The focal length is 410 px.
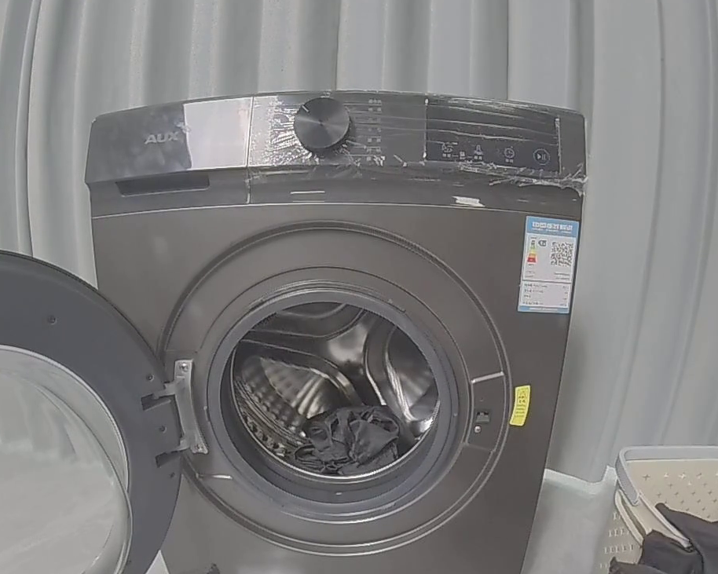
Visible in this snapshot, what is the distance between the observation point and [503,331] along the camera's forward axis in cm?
46.5

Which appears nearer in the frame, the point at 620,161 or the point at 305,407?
the point at 305,407

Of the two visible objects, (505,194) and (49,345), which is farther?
(505,194)

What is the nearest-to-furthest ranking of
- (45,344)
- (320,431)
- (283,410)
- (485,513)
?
(45,344) < (485,513) < (320,431) < (283,410)

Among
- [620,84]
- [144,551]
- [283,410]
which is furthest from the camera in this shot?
[620,84]

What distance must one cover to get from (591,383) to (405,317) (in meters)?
0.79

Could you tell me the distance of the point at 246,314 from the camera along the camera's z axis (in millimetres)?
488

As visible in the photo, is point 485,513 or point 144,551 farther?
point 485,513

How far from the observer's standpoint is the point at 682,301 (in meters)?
0.89

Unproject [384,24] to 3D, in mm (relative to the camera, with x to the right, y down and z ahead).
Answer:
(45, -607, 879)

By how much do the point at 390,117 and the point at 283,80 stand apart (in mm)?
626

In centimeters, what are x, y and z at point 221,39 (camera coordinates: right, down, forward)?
(-33.9, -61.1, 93.2)

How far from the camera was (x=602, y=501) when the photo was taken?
0.91m

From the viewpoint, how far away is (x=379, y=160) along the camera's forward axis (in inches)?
17.19

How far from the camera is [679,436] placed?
3.111 feet

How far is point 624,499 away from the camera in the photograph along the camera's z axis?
0.50 meters

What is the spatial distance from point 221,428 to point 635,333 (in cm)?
100.7

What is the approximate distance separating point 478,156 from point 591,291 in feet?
2.40

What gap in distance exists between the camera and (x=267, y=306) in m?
0.48

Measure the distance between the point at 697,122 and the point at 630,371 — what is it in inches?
27.29

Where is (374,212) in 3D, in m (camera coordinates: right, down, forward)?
(0.016, -0.083, 0.453)

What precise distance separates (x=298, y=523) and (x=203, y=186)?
46.7cm

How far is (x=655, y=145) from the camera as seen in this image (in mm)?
828
